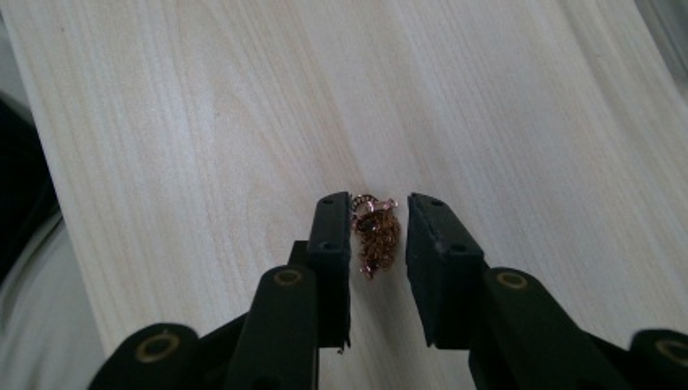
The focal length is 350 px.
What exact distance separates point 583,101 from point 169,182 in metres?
0.149

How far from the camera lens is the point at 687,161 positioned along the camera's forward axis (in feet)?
0.391

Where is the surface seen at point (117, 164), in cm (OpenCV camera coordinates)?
(-8.2, -1.1, 12.7)

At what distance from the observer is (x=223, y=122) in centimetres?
12.7

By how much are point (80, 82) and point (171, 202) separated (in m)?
0.058

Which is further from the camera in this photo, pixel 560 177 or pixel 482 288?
pixel 560 177

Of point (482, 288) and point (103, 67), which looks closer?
point (482, 288)

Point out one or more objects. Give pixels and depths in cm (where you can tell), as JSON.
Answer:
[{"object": "small bunched rose-gold chain", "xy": [375, 236]}, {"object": "pale wooden table", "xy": [202, 122], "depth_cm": 12.7}]

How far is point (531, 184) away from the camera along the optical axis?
12.1 centimetres

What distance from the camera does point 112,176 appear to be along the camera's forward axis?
0.416 feet

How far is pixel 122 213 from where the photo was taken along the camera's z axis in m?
0.126

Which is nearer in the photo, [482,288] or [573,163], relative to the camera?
[482,288]

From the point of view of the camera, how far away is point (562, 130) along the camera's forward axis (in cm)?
12.2

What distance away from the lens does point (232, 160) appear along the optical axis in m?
0.126

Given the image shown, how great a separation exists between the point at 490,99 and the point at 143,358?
0.405 ft

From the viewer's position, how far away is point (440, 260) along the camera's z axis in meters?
0.070

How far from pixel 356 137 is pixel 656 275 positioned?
0.111 metres

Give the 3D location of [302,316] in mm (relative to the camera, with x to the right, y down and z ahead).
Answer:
(-7, 20, 59)
